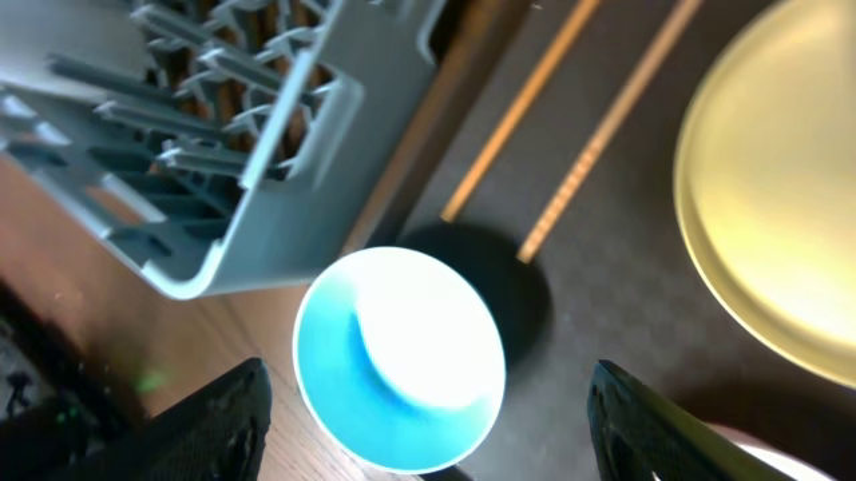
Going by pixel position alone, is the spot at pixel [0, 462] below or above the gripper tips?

below

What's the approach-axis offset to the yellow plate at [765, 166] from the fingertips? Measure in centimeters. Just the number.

13.3

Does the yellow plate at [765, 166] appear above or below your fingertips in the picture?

above

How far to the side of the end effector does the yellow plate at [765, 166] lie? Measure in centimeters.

right 16.4

